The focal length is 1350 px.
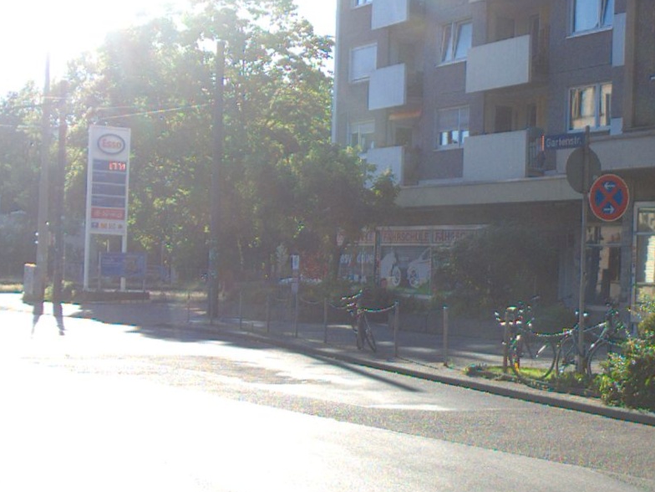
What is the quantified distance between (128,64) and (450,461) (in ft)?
186

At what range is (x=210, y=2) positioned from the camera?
7217 cm

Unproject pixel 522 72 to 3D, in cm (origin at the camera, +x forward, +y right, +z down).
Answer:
(4035, 585, -500)

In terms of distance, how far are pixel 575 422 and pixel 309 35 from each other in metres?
55.9

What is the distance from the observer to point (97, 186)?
60.8 meters

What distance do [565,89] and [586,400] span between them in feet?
79.7

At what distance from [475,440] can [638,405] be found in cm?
397

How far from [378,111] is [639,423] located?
3610cm

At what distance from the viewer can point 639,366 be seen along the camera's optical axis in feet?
52.8

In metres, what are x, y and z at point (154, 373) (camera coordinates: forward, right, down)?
(20.06, -2.49, 1.77)

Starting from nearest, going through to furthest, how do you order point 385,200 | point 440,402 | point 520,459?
point 520,459, point 440,402, point 385,200

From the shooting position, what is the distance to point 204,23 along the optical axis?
65277 mm

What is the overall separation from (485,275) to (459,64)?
14.0 metres

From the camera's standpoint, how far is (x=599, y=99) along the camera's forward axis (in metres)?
38.4

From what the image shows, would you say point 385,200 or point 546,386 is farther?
point 385,200

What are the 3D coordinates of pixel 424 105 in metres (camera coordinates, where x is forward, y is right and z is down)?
(47.17, 3.39, -4.69)

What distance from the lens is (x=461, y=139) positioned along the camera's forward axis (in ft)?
148

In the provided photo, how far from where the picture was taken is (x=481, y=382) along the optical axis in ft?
63.5

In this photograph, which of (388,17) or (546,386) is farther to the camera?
(388,17)

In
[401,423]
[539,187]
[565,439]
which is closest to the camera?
[565,439]

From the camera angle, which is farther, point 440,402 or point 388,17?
point 388,17

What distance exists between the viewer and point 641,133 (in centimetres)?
2561

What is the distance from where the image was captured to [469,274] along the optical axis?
32967 millimetres
